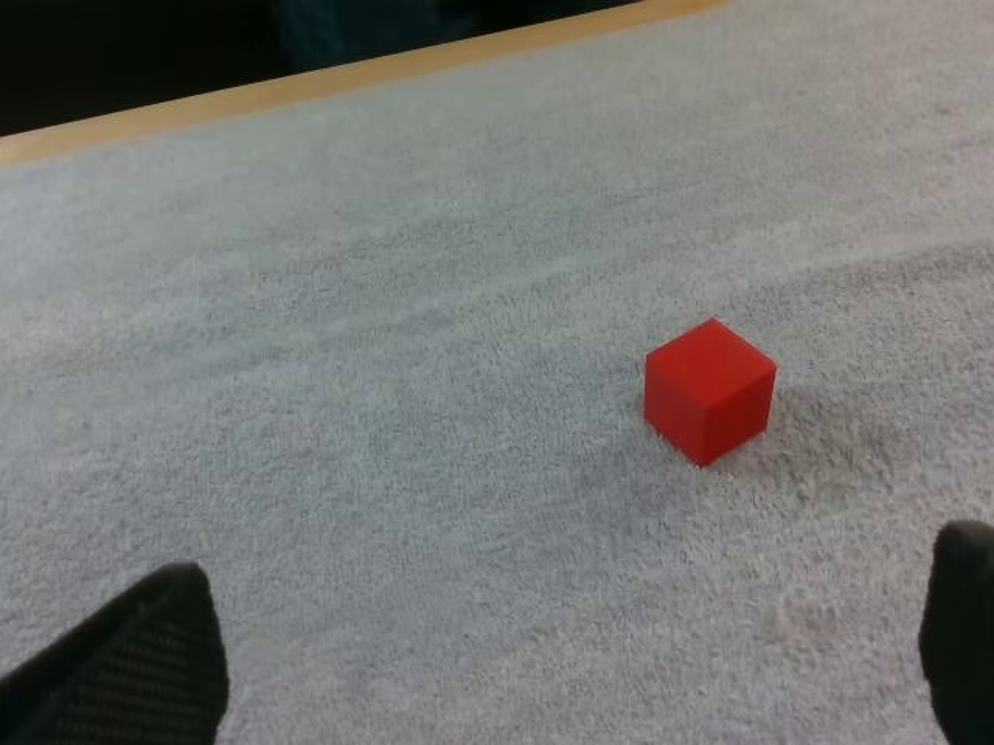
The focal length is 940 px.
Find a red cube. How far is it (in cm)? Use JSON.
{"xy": [709, 381], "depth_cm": 38.8}
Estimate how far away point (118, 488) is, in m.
0.425
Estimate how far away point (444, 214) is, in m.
0.553
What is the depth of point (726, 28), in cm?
69.0
